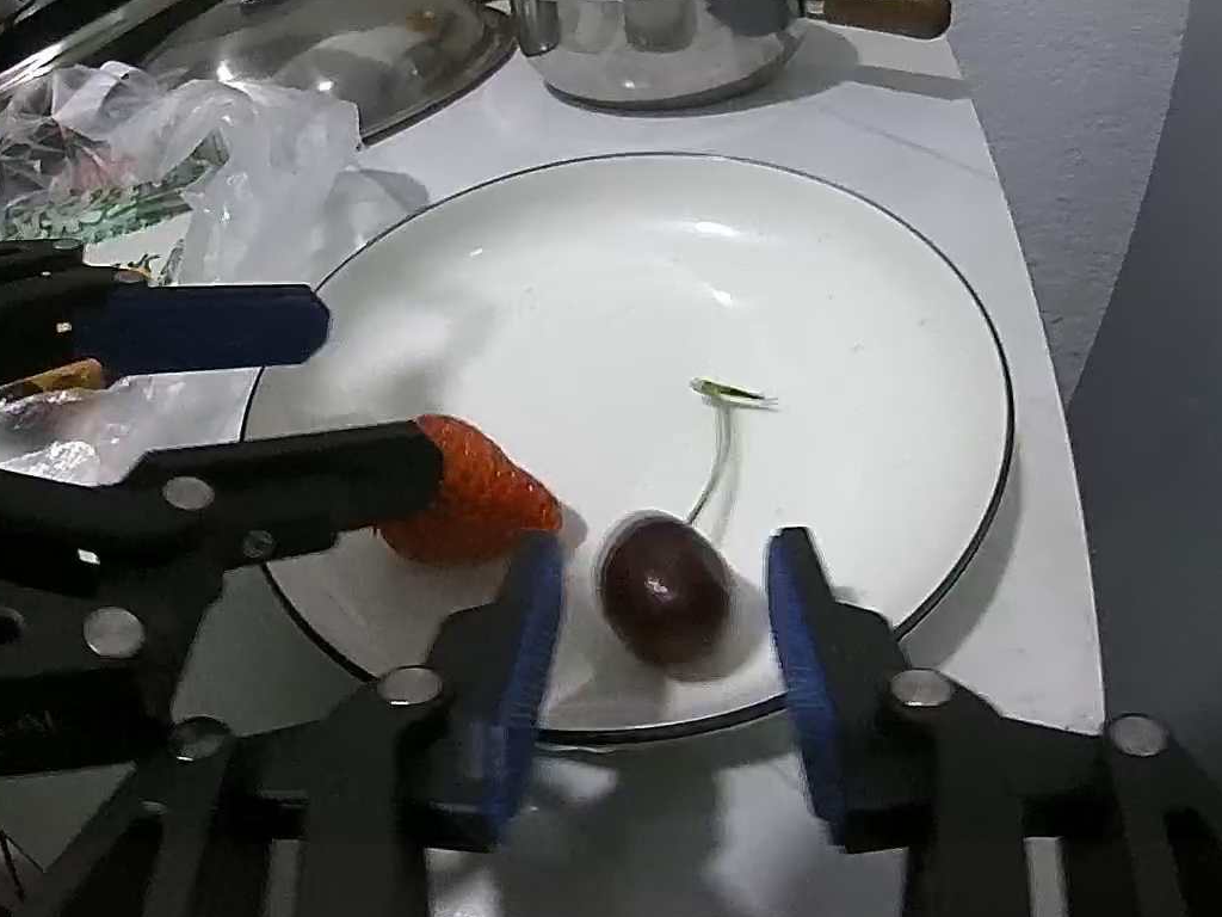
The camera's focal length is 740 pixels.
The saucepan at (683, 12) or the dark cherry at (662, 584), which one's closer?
Going with the dark cherry.
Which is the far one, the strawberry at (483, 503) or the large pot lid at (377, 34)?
The large pot lid is further away.
